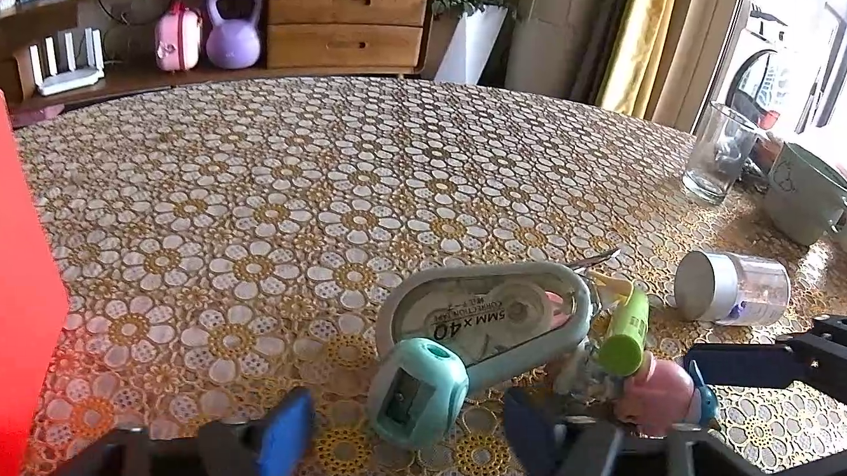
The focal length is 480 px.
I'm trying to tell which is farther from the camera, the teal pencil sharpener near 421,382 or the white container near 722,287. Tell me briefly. The white container is further.
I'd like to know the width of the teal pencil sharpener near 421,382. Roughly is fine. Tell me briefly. Looks like 29 mm.
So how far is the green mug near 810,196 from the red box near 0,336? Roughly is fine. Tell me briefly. approx 540 mm
